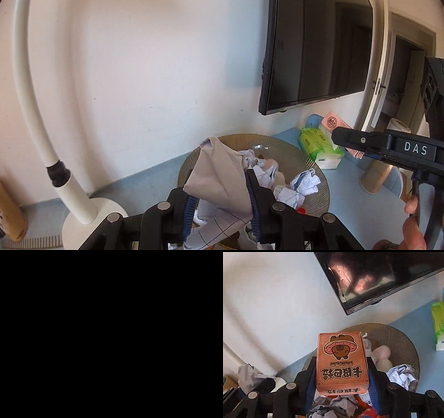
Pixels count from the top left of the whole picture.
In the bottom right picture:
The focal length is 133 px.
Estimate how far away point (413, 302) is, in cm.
38.0
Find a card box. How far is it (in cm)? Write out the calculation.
Pixel: (342, 363)
Endpoints: (316, 365), (366, 361)
Size in the image = √((366 − 316)² + (365 − 361)²) = 50 px
True size ≈ 3.9 cm
Depth = focal length × true size / size in the image = 133 × 3.9 / 50 = 10.4 cm
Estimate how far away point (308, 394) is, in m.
0.073
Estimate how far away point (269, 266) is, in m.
0.260
